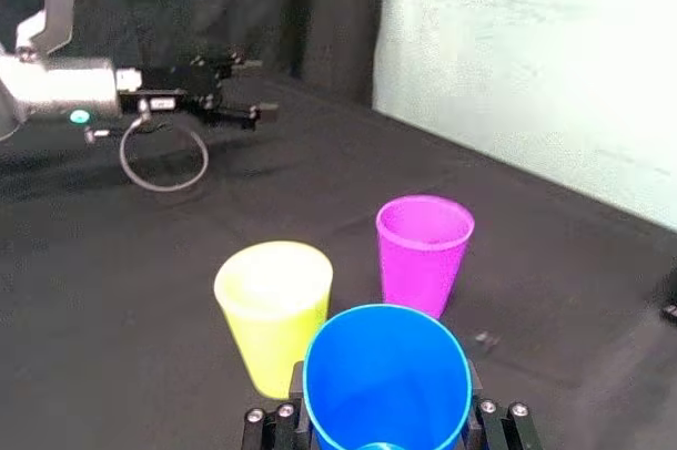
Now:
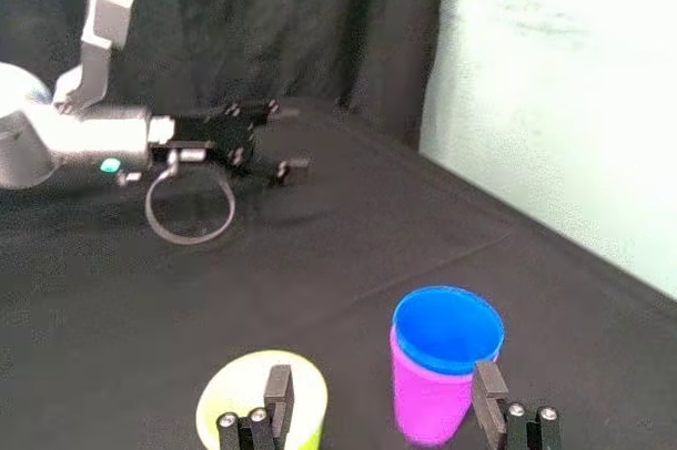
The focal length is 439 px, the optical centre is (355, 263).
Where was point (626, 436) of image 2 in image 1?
[586, 307]
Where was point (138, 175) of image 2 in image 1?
[106, 132]
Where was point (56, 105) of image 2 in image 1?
[19, 52]
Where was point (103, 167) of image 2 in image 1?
[73, 118]
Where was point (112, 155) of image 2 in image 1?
[81, 106]
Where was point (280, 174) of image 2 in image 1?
[251, 116]
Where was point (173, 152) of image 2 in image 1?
[143, 100]
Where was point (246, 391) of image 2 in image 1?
[252, 276]
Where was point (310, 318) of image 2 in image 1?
hidden
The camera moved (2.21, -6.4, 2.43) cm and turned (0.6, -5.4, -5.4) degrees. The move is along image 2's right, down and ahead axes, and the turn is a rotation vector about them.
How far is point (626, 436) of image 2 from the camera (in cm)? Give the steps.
In image 1: (586, 307)
Lens distortion: small
With the camera's turn undone = (586, 307) rotated by (-0.6, 5.4, 5.4) degrees = (636, 339)
Disparity in y = 339 - 436 = -97 px
Pixels from centre = 339 - 263 = 76 px
Depth = (focal length × move down - pixels from centre × move ahead) / disparity = (439 × (-6.4) - 76 × 2.43) / (-97) = (-2809.6 - 184.68) / (-97) = -2994.28 / (-97) = 30.9 cm
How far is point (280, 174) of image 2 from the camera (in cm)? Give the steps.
In image 1: (251, 116)
Lens distortion: small
With the camera's turn undone = (251, 116) rotated by (-0.6, 5.4, 5.4) degrees = (308, 116)
Disparity in y = 116 - 174 = -58 px
Pixels from centre = 116 - 263 = -147 px
Depth = (focal length × move down - pixels from centre × move ahead) / disparity = (439 × (-6.4) - (-147) × 2.43) / (-58) = (-2809.6 - (-357.21)) / (-58) = -2452.39 / (-58) = 42.3 cm
